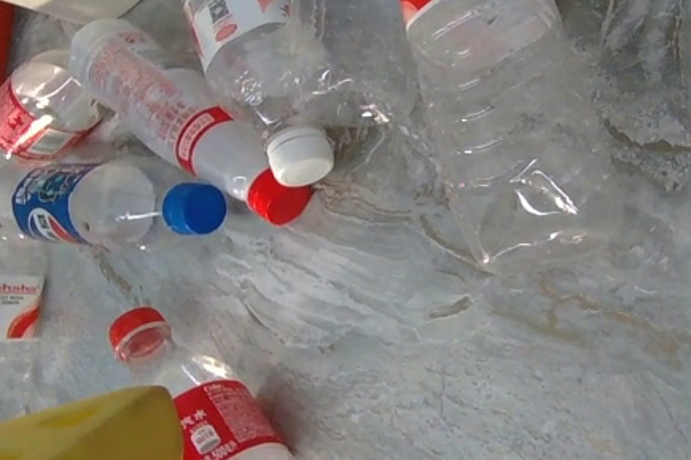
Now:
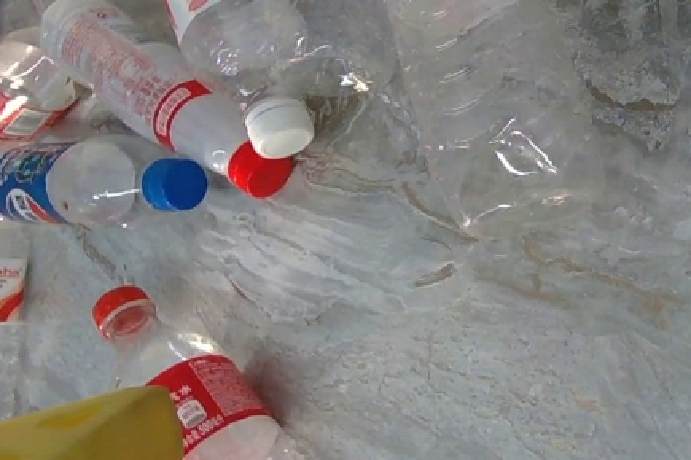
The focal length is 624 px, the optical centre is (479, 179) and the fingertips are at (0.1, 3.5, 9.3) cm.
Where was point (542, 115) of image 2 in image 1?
[561, 154]
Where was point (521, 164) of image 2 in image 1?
[541, 204]
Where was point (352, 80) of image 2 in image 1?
[373, 112]
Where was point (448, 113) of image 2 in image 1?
[470, 152]
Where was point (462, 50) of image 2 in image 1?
[485, 89]
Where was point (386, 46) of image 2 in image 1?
[407, 80]
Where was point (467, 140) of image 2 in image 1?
[489, 179]
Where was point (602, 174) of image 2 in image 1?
[620, 213]
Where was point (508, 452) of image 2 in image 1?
out of view
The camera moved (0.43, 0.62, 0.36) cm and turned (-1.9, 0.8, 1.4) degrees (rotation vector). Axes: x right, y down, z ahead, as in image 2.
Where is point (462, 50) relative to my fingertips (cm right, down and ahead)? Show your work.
Same point in image 1: (485, 89)
Lens distortion: small
Corrected for the turn = (485, 89) rotated by (1.9, -0.8, -1.4) degrees = (474, 68)
Disparity in y = 68 - 50 = 18 px
Pixels from centre = 68 - 179 = -111 px
Depth = (focal length * move down - pixels from centre * move ahead) / disparity = (624 * 0.62 - (-111) * 0.36) / 18 = (386.88 - (-39.96)) / 18 = 426.84 / 18 = 23.7 cm
Right of the camera = (x - centre x) * depth / focal length = (462 - 479) * 23.7 / 624 = -0.6 cm
Down from the camera = (y - centre y) * depth / focal length = (50 - 179) * 23.7 / 624 = -4.9 cm
From the fingertips = (right, down, depth) - fingertips = (-0.6, -4.9, 23.7) - (0.1, 3.5, 9.3) = (-0.7, -8.4, 14.4) cm
Between the fingers? no
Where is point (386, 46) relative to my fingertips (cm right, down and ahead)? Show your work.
Same point in image 1: (407, 80)
Lens distortion: small
Corrected for the turn = (407, 80) rotated by (1.9, -0.8, -1.4) degrees = (395, 60)
Disparity in y = 60 - 46 = 14 px
Pixels from centre = 60 - 179 = -119 px
Depth = (focal length * move down - pixels from centre * move ahead) / disparity = (624 * 0.62 - (-119) * 0.36) / 14 = (386.88 - (-42.84)) / 14 = 429.72 / 14 = 30.7 cm
Right of the camera = (x - centre x) * depth / focal length = (386 - 479) * 30.7 / 624 = -4.6 cm
Down from the camera = (y - centre y) * depth / focal length = (46 - 179) * 30.7 / 624 = -6.5 cm
From the fingertips = (right, down, depth) - fingertips = (-4.6, -6.5, 30.7) - (0.1, 3.5, 9.3) = (-4.7, -10.0, 21.4) cm
Between the fingers? no
